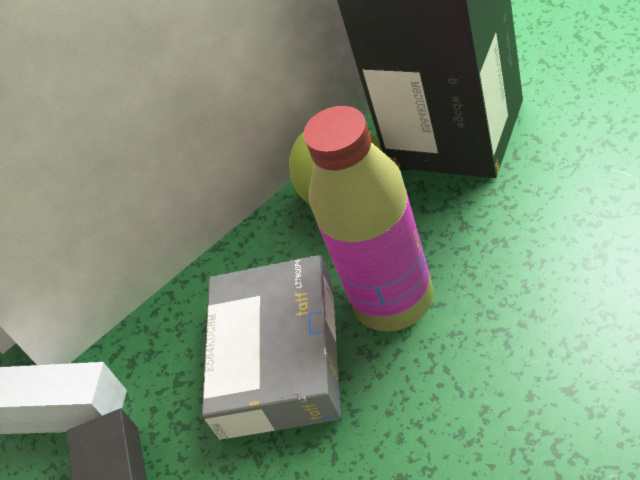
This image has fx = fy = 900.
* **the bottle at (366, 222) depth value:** 44.1 cm.
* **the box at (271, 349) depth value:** 49.0 cm.
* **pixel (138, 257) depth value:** 55.4 cm.
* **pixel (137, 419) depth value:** 51.9 cm.
